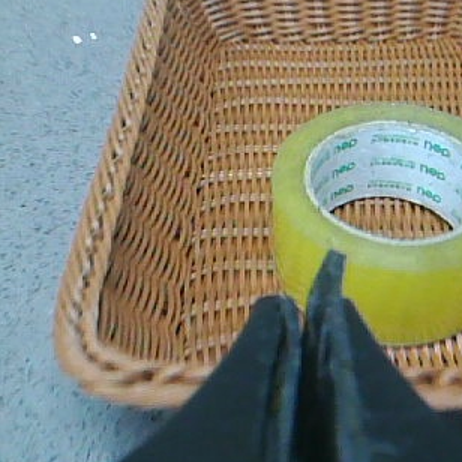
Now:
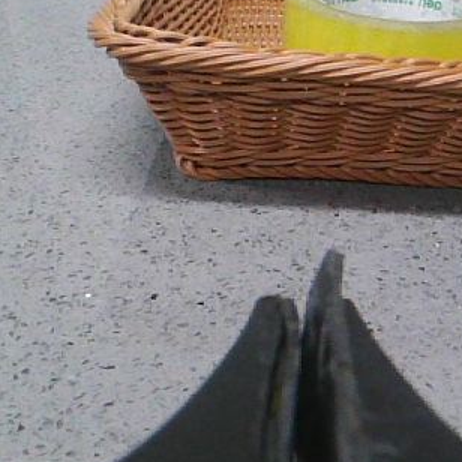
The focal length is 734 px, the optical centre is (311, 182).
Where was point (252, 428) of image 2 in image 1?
on the gripper
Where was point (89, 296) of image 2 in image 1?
out of view
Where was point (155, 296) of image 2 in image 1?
out of view
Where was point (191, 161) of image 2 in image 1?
hidden
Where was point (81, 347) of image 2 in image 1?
out of view
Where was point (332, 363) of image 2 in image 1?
on the gripper
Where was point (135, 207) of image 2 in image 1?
out of view
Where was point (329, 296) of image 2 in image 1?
on the gripper
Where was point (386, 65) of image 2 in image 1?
hidden
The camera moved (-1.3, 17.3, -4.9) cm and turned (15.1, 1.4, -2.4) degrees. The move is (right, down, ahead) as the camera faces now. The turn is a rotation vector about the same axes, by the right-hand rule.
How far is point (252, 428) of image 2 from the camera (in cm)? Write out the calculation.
Same point in image 1: it moves with the camera, so can't triangulate
Estimated depth ≈ 7.2 cm
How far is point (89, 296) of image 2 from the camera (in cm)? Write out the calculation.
Same point in image 1: out of view, so can't triangulate
Estimated depth ≈ 23.9 cm
